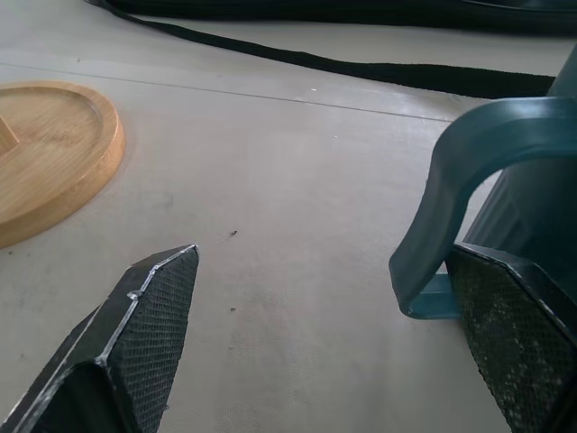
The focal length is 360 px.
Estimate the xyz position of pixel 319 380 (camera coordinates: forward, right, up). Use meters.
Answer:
(0.116, 0.012, -0.054)

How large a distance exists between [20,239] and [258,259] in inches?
4.17

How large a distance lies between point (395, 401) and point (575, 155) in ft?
0.28

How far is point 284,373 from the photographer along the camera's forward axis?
11.7 centimetres

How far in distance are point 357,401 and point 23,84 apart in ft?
0.84

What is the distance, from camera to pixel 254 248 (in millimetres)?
151

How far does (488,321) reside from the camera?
0.252 ft

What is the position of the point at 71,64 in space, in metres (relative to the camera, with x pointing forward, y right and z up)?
(0.262, -0.158, 0.113)

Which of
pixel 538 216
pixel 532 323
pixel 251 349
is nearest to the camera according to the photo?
pixel 532 323

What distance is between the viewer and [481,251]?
8.3 cm

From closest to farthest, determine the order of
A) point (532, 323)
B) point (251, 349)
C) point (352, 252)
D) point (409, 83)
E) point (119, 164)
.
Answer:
point (532, 323), point (251, 349), point (352, 252), point (119, 164), point (409, 83)

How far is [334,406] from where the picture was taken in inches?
4.34

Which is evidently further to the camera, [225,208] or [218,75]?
[218,75]

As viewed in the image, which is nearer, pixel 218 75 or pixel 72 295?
pixel 72 295

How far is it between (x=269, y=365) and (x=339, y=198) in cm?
8.4

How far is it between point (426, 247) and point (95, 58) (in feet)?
0.94

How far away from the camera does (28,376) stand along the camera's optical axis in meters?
0.12

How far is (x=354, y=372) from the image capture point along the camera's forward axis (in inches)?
4.60

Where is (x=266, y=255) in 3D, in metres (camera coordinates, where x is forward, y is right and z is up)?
(0.149, -0.007, -0.016)

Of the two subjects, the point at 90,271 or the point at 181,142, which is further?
the point at 181,142

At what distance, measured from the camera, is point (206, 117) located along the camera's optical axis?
0.22m

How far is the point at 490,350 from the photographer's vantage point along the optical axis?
0.08 meters
